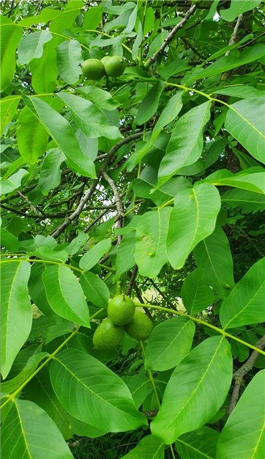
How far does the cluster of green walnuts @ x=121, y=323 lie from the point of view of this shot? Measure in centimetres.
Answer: 90.7
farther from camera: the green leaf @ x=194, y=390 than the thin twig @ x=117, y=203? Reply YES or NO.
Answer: NO
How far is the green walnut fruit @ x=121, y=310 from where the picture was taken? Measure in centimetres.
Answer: 88.7
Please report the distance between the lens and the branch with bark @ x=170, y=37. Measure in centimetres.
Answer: 119.7
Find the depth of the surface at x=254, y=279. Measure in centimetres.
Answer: 85.0
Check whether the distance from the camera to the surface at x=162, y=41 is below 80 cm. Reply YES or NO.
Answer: NO
